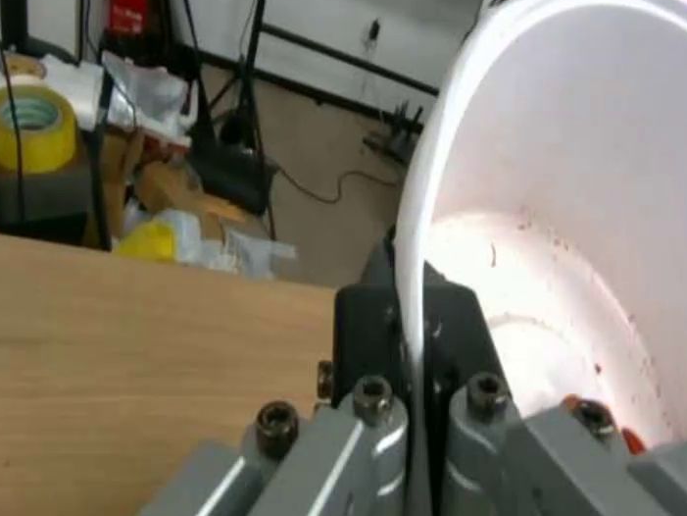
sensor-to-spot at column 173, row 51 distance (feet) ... 8.2
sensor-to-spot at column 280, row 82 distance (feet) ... 9.4
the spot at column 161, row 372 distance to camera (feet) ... 1.6
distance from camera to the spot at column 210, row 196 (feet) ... 6.4
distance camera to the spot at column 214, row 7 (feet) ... 8.6
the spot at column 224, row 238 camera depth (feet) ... 6.0
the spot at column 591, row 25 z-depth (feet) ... 0.6
